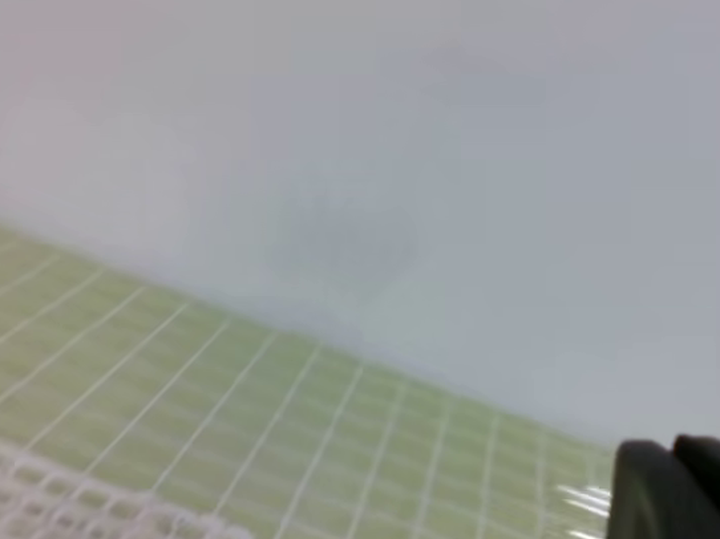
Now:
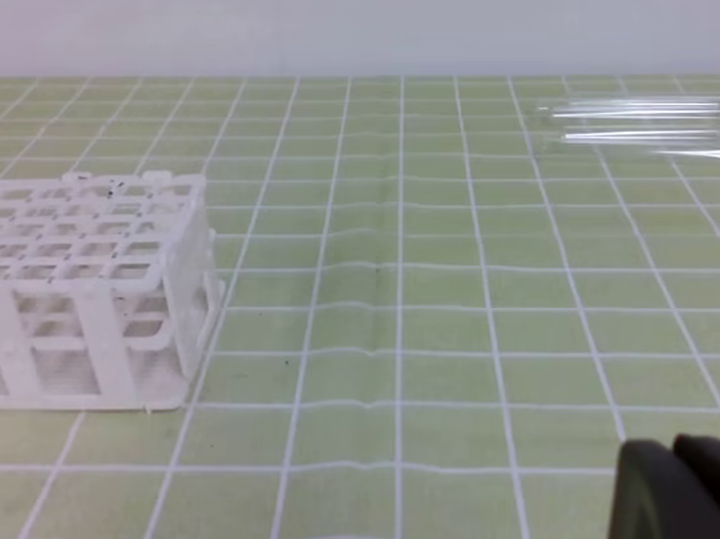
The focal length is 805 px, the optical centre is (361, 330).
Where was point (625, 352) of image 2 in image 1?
out of view
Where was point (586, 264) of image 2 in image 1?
out of view
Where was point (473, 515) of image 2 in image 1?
out of view
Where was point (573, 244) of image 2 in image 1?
out of view
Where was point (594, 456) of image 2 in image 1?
out of view
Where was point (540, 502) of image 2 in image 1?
out of view
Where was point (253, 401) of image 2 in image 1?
out of view
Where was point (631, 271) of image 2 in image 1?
out of view
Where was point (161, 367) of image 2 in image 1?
out of view
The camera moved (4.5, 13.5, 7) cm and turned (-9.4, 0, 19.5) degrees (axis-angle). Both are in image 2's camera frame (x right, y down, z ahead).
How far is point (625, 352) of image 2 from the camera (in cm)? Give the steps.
Match in image 1: out of view, so can't triangulate
Depth ≈ 39.9 cm
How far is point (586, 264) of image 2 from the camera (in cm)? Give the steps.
Match in image 1: out of view, so can't triangulate
Depth ≈ 46.6 cm
